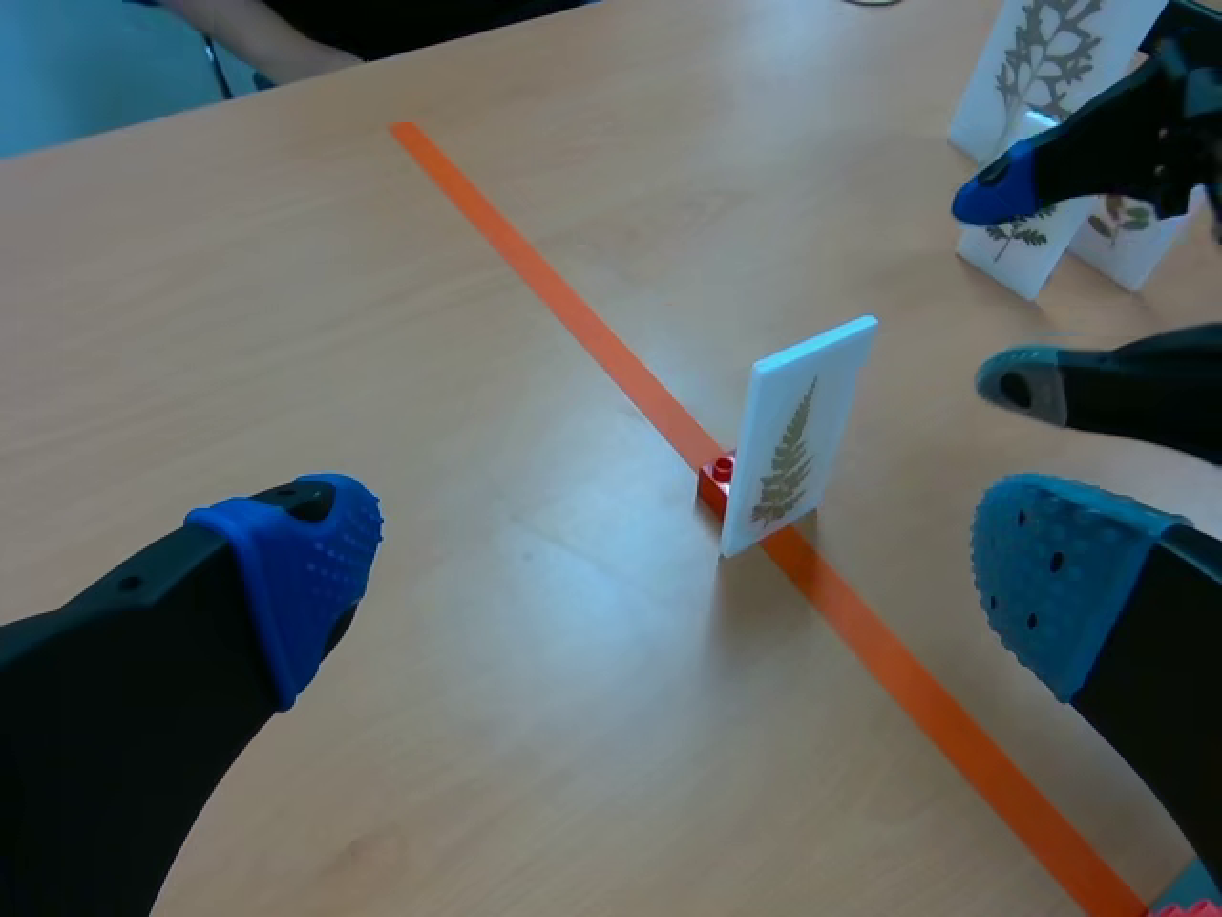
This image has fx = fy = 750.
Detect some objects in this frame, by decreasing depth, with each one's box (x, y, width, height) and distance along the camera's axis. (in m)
1. white card with leaf: [949, 0, 218, 164], 0.462 m
2. white card with leaf: [1069, 187, 136, 105], 0.446 m
3. white card with leaf: [957, 113, 137, 187], 0.433 m
4. red toy brick: [697, 453, 38, 69], 0.339 m
5. white card with leaf: [722, 315, 156, 241], 0.277 m

